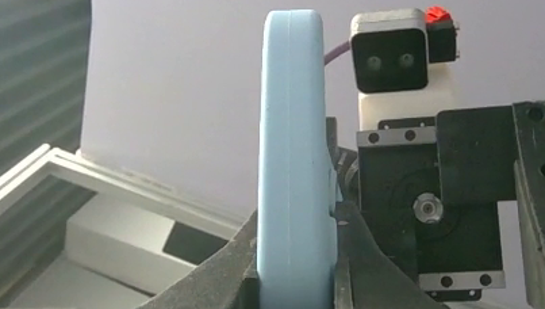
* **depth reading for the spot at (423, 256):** 30.8 cm
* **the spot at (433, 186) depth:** 31.2 cm
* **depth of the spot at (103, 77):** 91.3 cm
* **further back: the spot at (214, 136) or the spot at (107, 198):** the spot at (107, 198)
